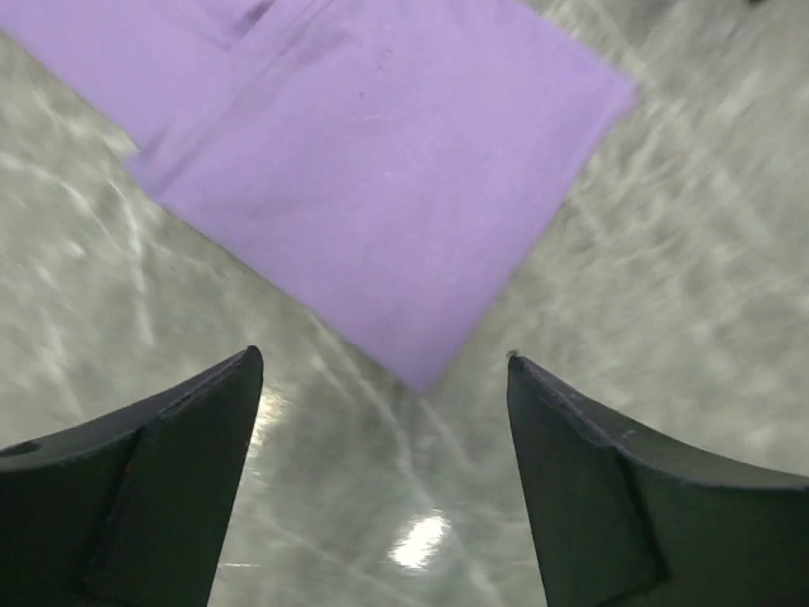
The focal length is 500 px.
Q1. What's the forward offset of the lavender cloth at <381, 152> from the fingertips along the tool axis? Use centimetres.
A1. 18.5

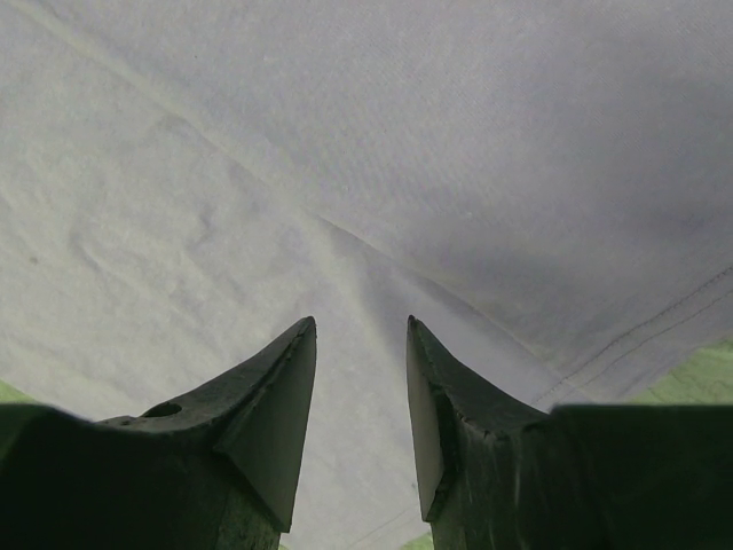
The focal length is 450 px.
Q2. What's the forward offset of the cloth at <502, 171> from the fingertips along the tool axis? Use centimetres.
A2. 4.5

